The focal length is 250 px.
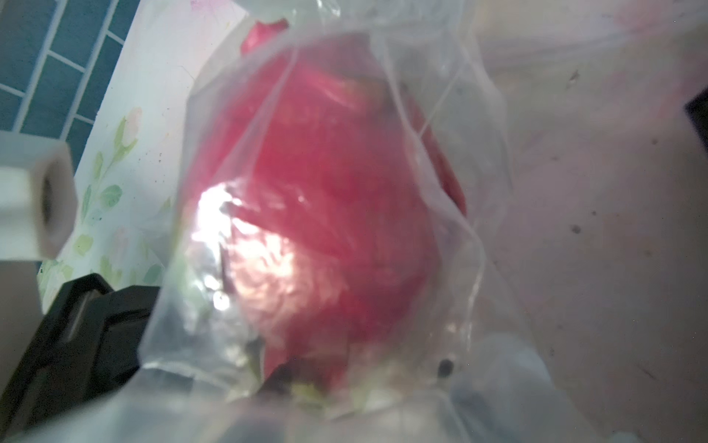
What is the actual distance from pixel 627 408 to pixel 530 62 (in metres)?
0.139

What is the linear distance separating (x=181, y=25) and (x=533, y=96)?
348mm

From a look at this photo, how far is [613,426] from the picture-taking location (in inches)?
3.55

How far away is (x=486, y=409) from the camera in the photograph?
6.8cm

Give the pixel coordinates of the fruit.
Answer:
[329,214]

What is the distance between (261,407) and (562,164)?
5.67 inches

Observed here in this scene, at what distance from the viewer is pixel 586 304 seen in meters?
0.099

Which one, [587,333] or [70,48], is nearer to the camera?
[587,333]

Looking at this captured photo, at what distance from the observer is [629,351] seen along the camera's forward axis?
0.300ft

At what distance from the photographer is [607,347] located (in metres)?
0.094

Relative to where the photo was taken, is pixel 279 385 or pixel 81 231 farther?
pixel 81 231

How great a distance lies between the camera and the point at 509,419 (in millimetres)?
102

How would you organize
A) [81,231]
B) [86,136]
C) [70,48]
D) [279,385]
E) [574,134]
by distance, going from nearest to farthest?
1. [279,385]
2. [574,134]
3. [81,231]
4. [70,48]
5. [86,136]

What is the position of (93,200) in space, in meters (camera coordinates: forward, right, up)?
(0.303, -0.324, 0.034)

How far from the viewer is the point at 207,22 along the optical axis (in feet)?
0.824

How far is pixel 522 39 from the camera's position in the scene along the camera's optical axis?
0.122 metres

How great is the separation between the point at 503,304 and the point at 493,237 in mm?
28

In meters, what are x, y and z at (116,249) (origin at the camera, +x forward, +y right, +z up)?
(0.262, -0.255, -0.019)
